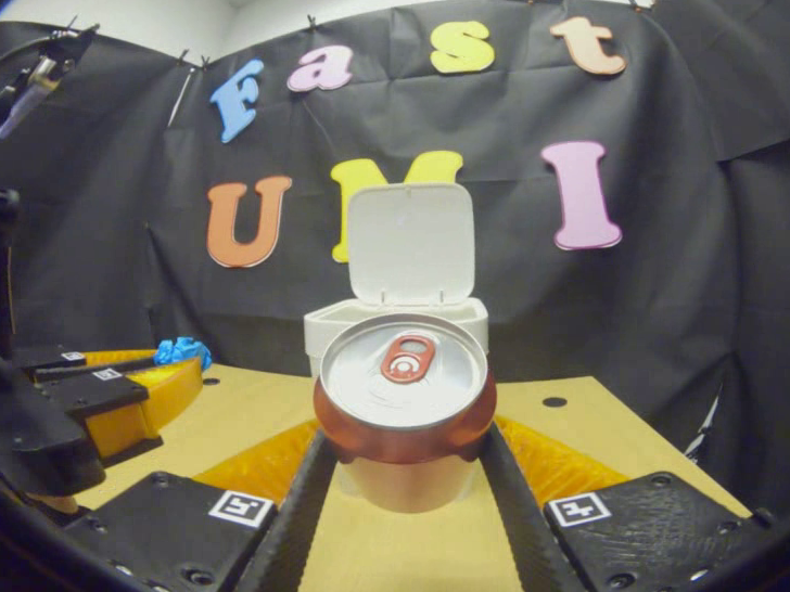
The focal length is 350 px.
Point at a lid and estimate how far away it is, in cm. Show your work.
Location: (408, 216)
Edge pixels: (348, 244), (473, 244)
Size in pixels = 473 - 348 = 125 px
Real size ≈ 19.0 cm
Distance = focal length · real size / size in pixels = 350 · 19.0 / 125 = 53.2 cm
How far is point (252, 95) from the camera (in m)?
0.964
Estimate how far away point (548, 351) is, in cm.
77.6
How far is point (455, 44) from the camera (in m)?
0.840
